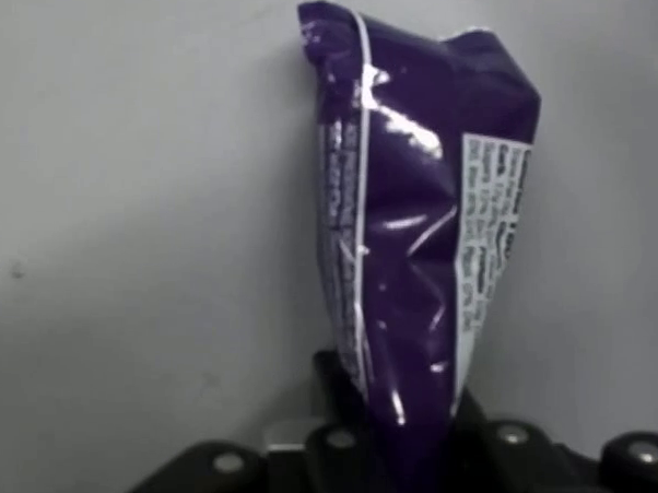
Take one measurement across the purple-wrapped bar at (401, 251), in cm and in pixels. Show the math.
Physical span ≈ 3.4 cm
Edges: (319, 259), (513, 242)
Span in pixels = √((513 − 319)² + (259 − 242)²) = 195 px
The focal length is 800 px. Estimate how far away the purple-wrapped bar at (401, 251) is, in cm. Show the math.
Distance from the camera = focal length × physical span / span in pixels = 800 × 3.4 / 195 = 13.9 cm
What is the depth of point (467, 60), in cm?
13.5
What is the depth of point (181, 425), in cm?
18.0
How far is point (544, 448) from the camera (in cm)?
12.2
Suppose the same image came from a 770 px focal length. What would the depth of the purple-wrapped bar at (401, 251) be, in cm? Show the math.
Distance from the camera = focal length × physical span / span in pixels = 770 × 3.4 / 195 = 13.4 cm
